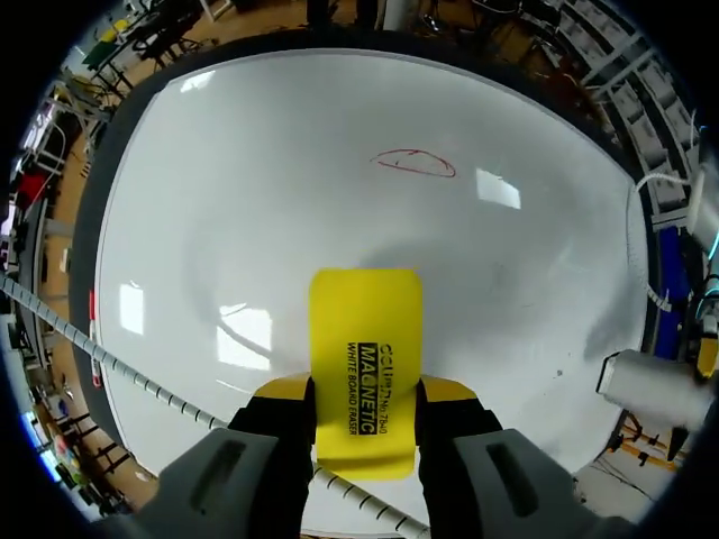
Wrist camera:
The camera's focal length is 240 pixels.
(1) please estimate depth for the eraser at pixel (365, 359)
Use inches.
Solution: Around 3.9 inches.
(2) Compare the depth of the spot at pixel (381, 280) and the spot at pixel (444, 194). Which is farther?
Solution: The spot at pixel (444, 194).
(3) So how far away from us is the spot at pixel (361, 349) in this picture? Use inches.
Solution: Around 4.0 inches.
(4) Report the point-to-point distance between the spot at pixel (208, 152) and the eraser at pixel (365, 359). Use inches.
Solution: Around 8.8 inches.
